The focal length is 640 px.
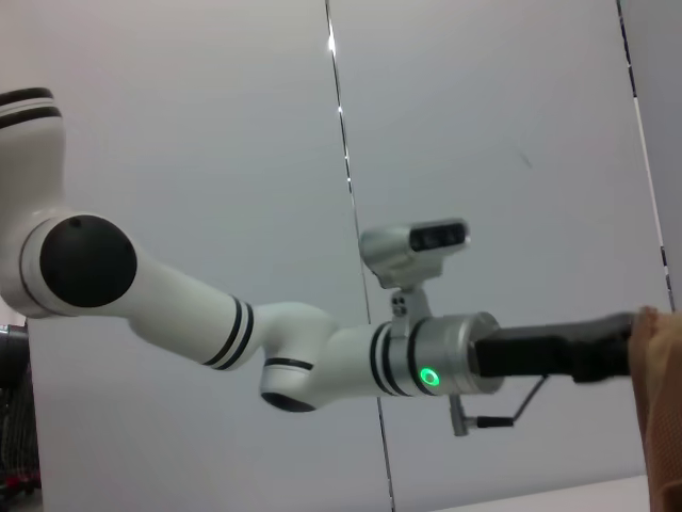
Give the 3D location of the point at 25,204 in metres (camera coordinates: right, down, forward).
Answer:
(-0.215, -0.035, 0.433)

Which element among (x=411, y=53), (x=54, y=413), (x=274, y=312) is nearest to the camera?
(x=274, y=312)

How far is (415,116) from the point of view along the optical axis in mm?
870

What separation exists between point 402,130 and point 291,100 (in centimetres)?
15.3

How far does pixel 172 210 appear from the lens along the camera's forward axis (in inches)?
32.60

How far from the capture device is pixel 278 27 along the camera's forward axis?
0.87 meters

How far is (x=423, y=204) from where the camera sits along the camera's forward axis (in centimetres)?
86.0

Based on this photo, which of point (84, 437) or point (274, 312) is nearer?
point (274, 312)

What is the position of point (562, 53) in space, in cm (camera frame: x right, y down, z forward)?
(29.5, -28.1, 89.8)

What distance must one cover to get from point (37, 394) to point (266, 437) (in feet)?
0.92

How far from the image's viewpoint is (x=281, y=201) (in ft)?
2.77

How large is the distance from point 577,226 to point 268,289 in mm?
423

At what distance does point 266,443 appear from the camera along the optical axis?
0.81m

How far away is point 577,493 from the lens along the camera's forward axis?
2.689ft

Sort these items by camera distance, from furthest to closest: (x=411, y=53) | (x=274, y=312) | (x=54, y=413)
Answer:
(x=411, y=53) > (x=54, y=413) > (x=274, y=312)

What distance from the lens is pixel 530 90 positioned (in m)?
0.89

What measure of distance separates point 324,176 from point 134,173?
9.52 inches

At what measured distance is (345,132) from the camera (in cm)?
86.0

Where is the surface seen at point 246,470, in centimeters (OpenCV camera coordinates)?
(-12.6, 26.5, 80.6)

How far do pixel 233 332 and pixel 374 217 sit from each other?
1.252 ft

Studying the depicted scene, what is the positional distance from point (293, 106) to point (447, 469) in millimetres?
515

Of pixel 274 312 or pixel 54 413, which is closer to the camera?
pixel 274 312
